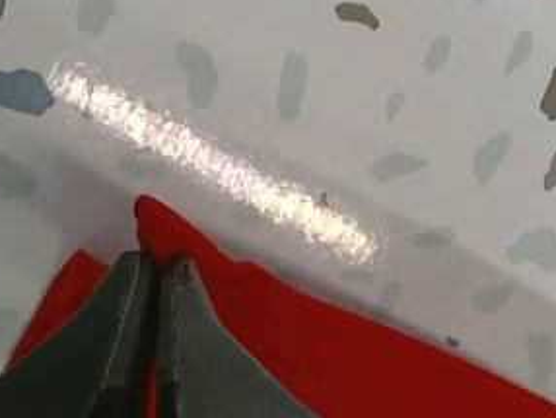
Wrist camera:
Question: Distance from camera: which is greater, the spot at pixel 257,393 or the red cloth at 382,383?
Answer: the red cloth at 382,383

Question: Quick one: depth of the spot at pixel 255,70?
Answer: 20.6 cm

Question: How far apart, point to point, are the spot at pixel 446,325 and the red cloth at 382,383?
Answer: 2.8 cm

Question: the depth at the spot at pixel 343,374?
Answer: 23.1 cm

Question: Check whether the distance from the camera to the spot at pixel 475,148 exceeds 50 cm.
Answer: no

